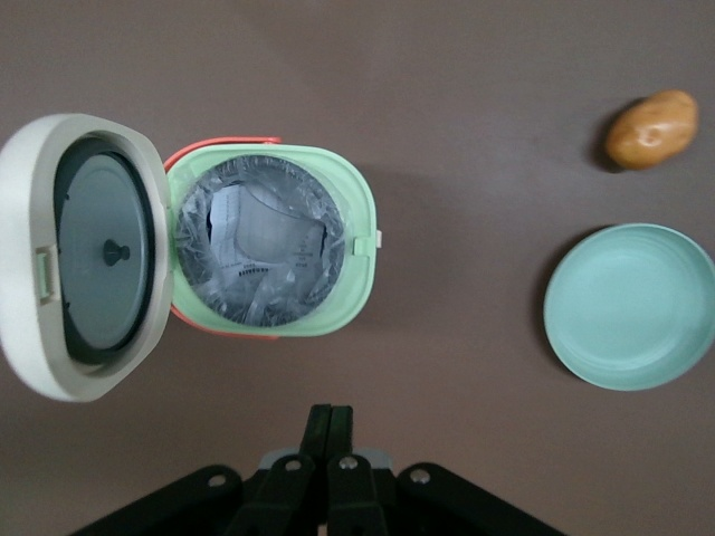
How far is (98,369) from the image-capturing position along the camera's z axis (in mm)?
247

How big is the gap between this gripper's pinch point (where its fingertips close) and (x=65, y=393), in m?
0.153

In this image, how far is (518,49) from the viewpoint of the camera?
47.8cm

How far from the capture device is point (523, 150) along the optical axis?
0.494 m

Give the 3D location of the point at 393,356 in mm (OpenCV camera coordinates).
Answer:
(39, 110, 537)

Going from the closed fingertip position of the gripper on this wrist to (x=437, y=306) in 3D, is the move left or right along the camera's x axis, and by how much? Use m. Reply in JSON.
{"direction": "right", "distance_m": 0.101}

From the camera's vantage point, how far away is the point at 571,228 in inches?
19.84

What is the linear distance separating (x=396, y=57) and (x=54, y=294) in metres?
0.420

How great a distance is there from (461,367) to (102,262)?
16.39 inches

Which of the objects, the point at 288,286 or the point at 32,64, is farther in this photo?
the point at 32,64

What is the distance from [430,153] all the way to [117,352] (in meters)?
0.377

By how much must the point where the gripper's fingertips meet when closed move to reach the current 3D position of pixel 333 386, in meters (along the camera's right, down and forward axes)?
(-0.027, 0.097, 0.392)

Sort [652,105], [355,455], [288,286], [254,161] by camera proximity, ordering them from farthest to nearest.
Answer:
[652,105], [288,286], [254,161], [355,455]

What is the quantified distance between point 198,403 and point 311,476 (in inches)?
19.99

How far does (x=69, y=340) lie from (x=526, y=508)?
22.44 inches

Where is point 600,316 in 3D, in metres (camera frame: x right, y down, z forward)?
(0.284, 0.057, 0.511)

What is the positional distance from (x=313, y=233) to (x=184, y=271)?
105 mm

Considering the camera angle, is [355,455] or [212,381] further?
[212,381]

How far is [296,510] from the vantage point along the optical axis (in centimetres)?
9.4

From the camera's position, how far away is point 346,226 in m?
0.338

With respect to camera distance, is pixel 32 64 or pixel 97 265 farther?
pixel 32 64

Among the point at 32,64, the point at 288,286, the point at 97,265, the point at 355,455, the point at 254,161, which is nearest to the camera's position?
the point at 355,455

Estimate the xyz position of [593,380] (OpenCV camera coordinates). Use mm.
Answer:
(276, 133, 511)

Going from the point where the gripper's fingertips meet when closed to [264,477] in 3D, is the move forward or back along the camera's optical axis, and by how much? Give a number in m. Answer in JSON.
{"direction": "back", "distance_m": 0.052}

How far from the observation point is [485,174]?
0.500 meters

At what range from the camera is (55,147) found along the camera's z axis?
202mm

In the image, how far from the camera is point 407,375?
0.540 m
